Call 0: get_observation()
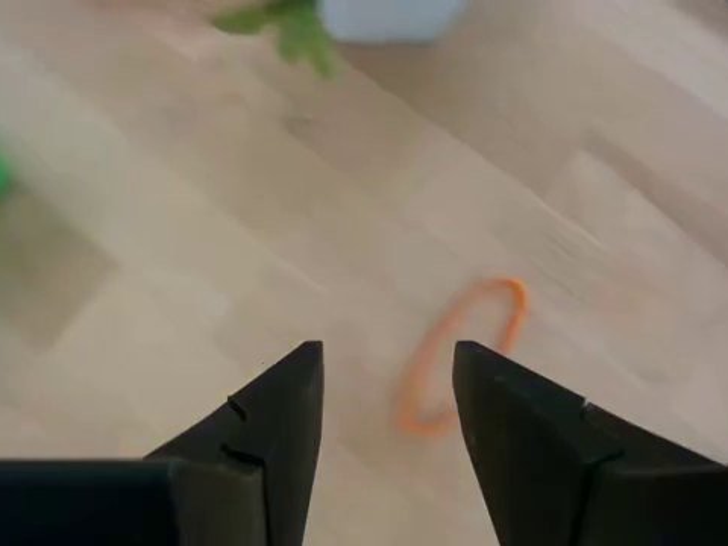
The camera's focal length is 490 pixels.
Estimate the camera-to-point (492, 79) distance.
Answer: Approximately 24.0 cm.
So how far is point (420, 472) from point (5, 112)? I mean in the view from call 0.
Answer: Approximately 24.3 cm.
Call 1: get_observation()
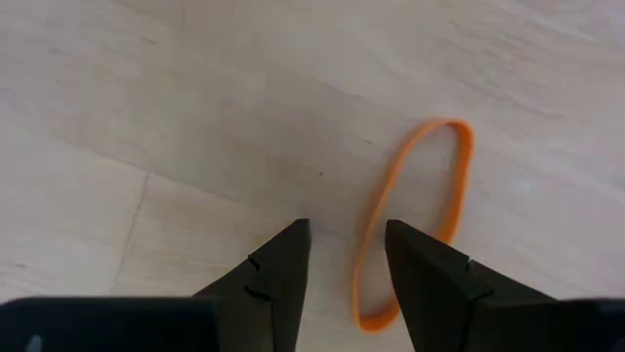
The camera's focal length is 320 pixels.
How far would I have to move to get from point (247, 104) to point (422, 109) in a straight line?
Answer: Approximately 5.1 cm.
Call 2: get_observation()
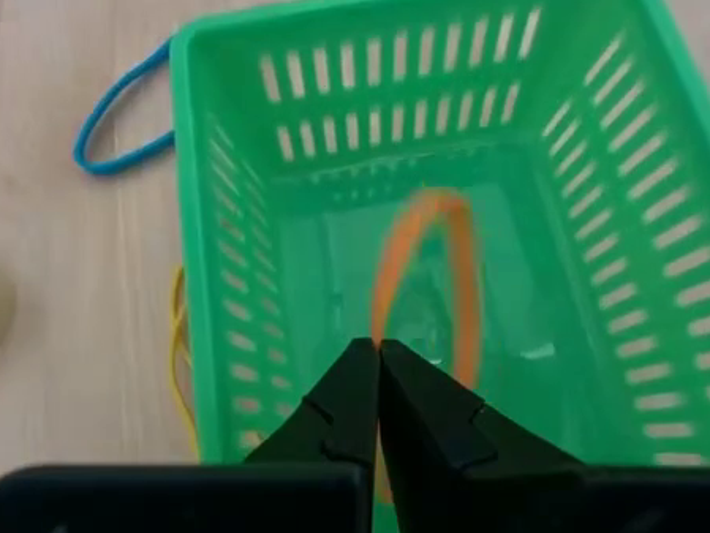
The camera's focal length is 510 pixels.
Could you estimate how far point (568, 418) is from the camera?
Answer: Approximately 14.4 cm.
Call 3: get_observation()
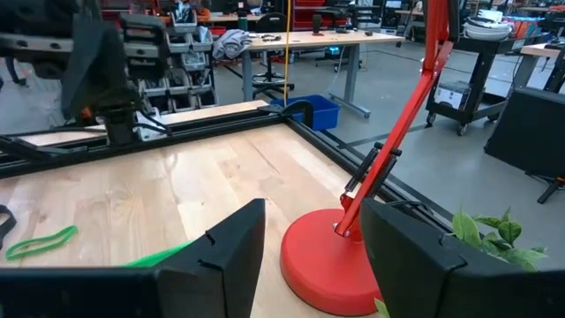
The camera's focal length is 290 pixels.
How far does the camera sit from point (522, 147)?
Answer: Approximately 206.4 cm.
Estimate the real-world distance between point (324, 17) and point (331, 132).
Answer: Approximately 175.3 cm.
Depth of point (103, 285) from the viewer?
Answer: Approximately 3.4 cm.
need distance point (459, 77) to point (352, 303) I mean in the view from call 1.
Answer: Approximately 7.8 cm.
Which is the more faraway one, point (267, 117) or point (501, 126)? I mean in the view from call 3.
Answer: Point (501, 126).
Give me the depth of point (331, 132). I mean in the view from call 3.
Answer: Approximately 258.7 cm.
